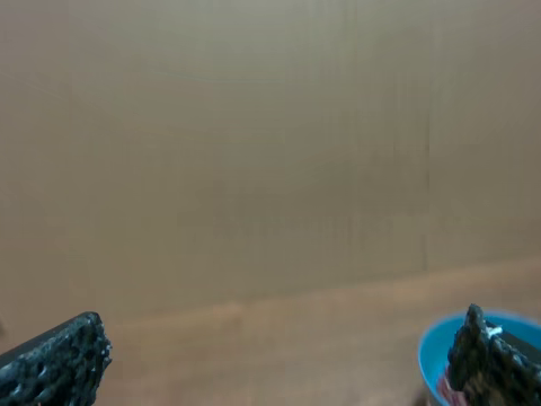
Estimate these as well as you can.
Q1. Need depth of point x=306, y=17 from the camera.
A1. 54.9 centimetres

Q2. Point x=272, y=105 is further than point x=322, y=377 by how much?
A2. 8.3 centimetres

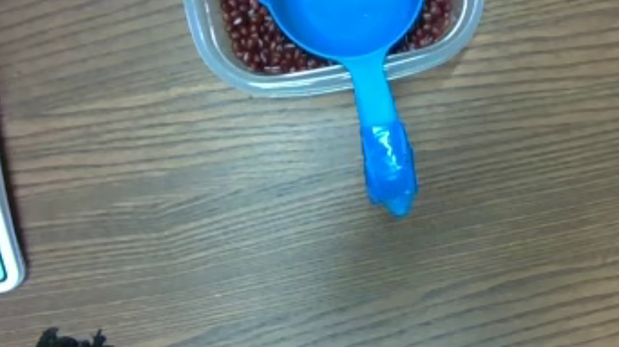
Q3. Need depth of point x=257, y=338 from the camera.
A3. 40.8 centimetres

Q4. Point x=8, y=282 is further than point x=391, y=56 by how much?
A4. 8.7 centimetres

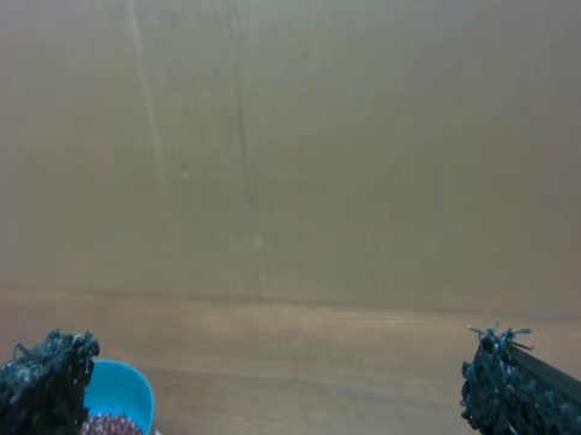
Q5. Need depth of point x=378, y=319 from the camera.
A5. 59.2 centimetres

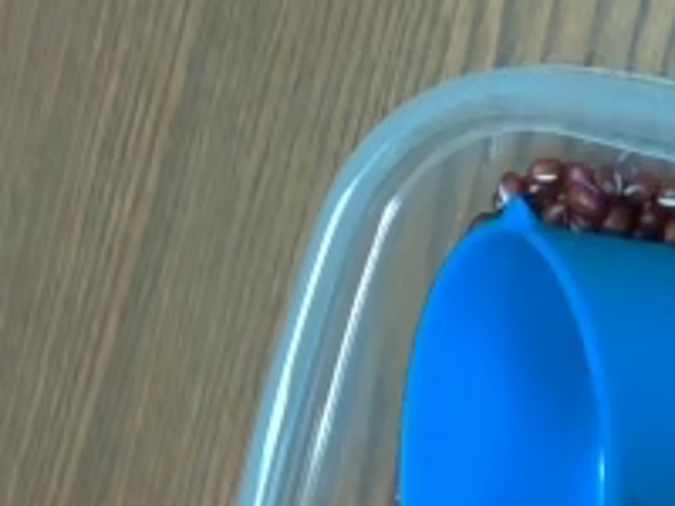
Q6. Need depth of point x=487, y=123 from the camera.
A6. 18.8 centimetres

